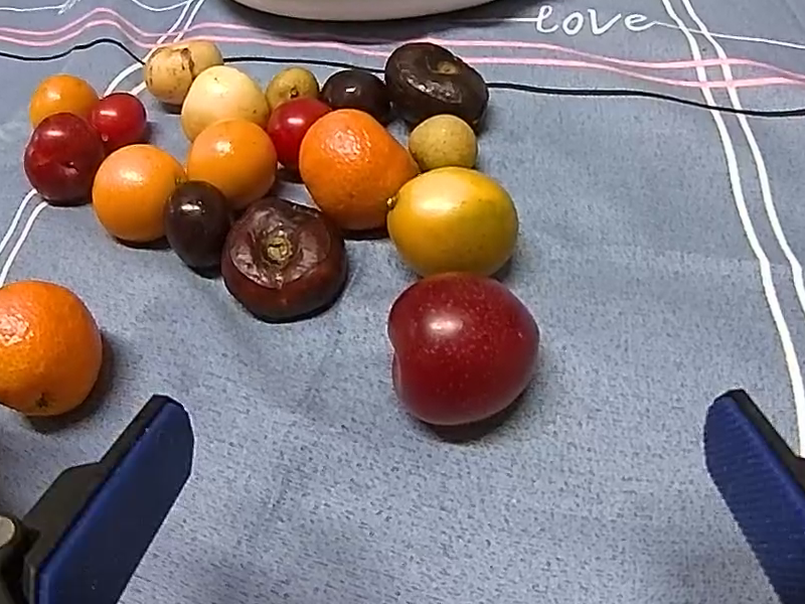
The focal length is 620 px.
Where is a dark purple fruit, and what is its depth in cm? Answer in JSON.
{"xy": [282, 253], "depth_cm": 19.3}
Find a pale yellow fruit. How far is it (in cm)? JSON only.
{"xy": [219, 94], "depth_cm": 23.8}
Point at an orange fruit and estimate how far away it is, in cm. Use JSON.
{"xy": [35, 348], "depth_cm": 14.5}
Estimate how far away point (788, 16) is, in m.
0.333
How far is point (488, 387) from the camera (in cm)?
14.9
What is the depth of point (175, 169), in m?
0.215
